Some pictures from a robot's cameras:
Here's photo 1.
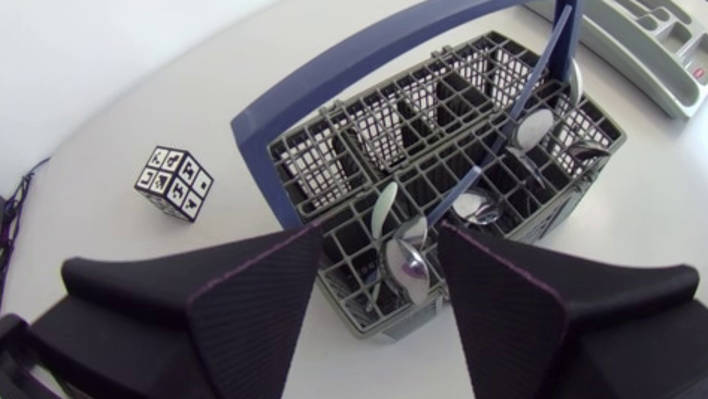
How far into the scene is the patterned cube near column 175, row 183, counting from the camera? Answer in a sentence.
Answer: The depth is 329 mm.
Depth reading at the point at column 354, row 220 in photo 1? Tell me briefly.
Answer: Approximately 192 mm.
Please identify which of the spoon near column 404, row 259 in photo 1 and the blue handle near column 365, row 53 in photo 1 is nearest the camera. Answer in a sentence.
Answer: It looks like the blue handle is nearer.
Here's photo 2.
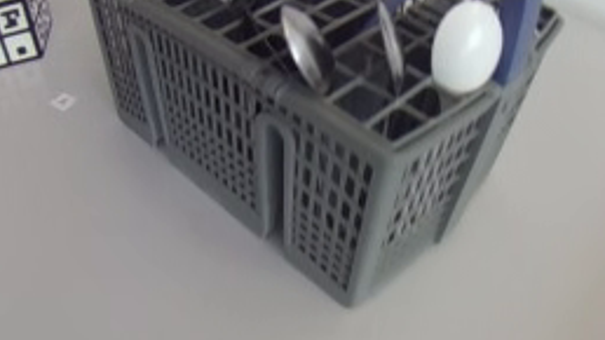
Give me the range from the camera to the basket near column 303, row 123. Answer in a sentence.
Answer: The depth is 200 mm.
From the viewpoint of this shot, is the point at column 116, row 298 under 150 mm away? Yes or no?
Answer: No.
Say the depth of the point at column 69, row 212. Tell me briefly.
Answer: Estimated at 297 mm.
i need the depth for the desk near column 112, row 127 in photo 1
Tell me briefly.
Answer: 510 mm, roughly.
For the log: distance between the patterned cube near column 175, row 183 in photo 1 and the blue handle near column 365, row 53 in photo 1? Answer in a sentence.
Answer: I get 292 mm.
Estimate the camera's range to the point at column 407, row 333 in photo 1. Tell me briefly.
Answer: 259 mm, roughly.
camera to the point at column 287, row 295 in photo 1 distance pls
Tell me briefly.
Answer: Depth: 90 mm.
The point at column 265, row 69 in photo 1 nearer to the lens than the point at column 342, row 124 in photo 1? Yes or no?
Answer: No.
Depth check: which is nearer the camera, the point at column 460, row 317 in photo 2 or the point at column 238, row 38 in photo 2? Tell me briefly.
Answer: the point at column 238, row 38 in photo 2
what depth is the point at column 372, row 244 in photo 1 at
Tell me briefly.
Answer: Looks like 181 mm.
